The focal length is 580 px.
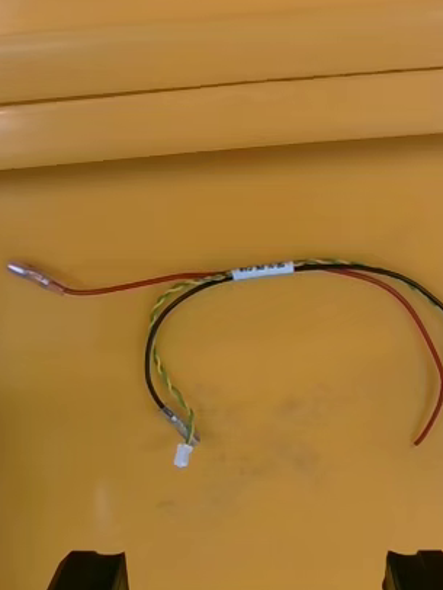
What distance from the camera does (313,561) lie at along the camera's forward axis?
0.895ft

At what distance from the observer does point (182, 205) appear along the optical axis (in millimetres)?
213

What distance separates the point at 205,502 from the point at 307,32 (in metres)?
0.204

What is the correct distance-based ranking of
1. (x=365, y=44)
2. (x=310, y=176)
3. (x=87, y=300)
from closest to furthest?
(x=365, y=44) → (x=310, y=176) → (x=87, y=300)

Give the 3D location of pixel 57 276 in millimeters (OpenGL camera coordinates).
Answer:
(-63, 7, -226)

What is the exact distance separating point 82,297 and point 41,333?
0.024 meters

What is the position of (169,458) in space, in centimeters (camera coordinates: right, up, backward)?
(-2.3, -7.2, -25.4)

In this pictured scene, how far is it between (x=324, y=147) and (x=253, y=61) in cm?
7.3

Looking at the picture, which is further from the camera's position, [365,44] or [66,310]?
[66,310]

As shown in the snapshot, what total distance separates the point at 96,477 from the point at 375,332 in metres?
0.138

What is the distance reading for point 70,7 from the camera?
0.191 metres

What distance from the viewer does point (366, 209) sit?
0.211 meters

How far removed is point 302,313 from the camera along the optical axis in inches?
8.92

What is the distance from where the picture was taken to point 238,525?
0.873 feet

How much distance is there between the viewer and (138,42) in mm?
137

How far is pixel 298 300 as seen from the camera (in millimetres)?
224

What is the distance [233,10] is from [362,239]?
92 mm

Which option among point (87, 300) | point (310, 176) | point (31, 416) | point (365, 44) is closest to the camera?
point (365, 44)

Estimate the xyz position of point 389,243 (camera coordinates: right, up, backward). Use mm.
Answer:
(64, 20, -215)

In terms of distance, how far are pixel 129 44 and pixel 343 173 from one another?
97 millimetres

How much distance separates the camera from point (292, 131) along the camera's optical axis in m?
0.141

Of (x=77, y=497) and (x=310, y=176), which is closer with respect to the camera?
(x=310, y=176)
